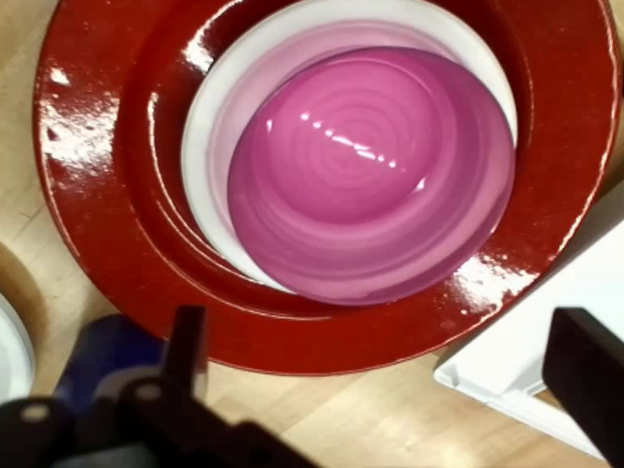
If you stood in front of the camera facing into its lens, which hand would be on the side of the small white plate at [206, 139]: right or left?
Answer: right
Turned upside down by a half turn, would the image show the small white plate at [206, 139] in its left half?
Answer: no
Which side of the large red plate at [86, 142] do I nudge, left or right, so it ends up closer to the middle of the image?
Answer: left
